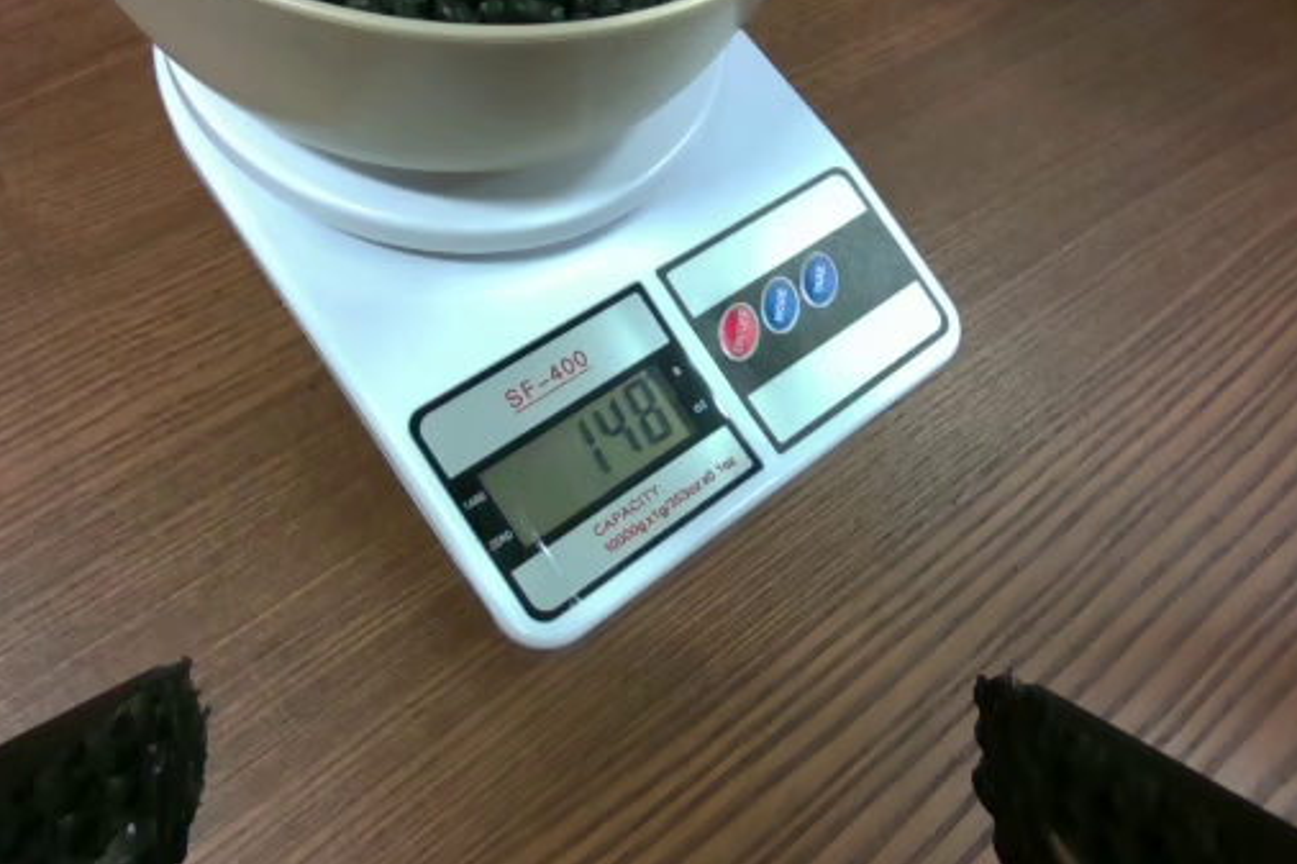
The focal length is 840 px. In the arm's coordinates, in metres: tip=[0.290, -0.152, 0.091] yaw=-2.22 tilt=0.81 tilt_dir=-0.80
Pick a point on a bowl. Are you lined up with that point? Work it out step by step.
Bowl: at (411, 93)
Spot straight below the gripper: (533, 721)
Error right in the picture: about -0.032 m
Error up in the picture: about 0.098 m
Picture right, in the arm's axes = (cos(yaw), sin(yaw)) = (cos(-2.22), sin(-2.22)) = (-0.605, -0.797)
Picture up, in the arm's axes = (-sin(yaw), cos(yaw)) = (0.797, -0.605)
Move = error right * picture right + error up * picture up = -0.032 * (-0.605, -0.797) + 0.098 * (0.797, -0.605) = (0.097, -0.034) m
New position = tip + move = (0.290, -0.152) + (0.097, -0.034) = (0.387, -0.186) m
Distance to move = sqrt(0.097^2 + (-0.034)^2) = 0.103 m
Lined up (within 0.02 m)? 0.103 >= 0.02, so no
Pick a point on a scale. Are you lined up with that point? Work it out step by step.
Scale: at (616, 324)
Spot straight below the gripper: (533, 721)
Error right in the picture: about 0.014 m
Error up in the picture: about 0.092 m
Picture right, in the arm's axes = (cos(yaw), sin(yaw)) = (cos(-2.22), sin(-2.22)) = (-0.605, -0.797)
Picture up, in the arm's axes = (-sin(yaw), cos(yaw)) = (0.797, -0.605)
Move = error right * picture right + error up * picture up = 0.014 * (-0.605, -0.797) + 0.092 * (0.797, -0.605) = (0.065, -0.067) m
New position = tip + move = (0.290, -0.152) + (0.065, -0.067) = (0.355, -0.219) m
Distance to move = sqrt(0.065^2 + (-0.067)^2) = 0.093 m
Lined up (within 0.02 m)? 0.093 >= 0.02, so no
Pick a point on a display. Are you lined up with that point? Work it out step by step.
Display: at (603, 439)
Spot straight below the gripper: (533, 721)
Error right in the picture: about 0.012 m
Error up in the picture: about 0.063 m
Picture right, in the arm's axes = (cos(yaw), sin(yaw)) = (cos(-2.22), sin(-2.22)) = (-0.605, -0.797)
Picture up, in the arm's axes = (-sin(yaw), cos(yaw)) = (0.797, -0.605)
Move = error right * picture right + error up * picture up = 0.012 * (-0.605, -0.797) + 0.063 * (0.797, -0.605) = (0.043, -0.048) m
New position = tip + move = (0.290, -0.152) + (0.043, -0.048) = (0.333, -0.200) m
Distance to move = sqrt(0.043^2 + (-0.048)^2) = 0.064 m
Lined up (within 0.02 m)? 0.064 >= 0.02, so no
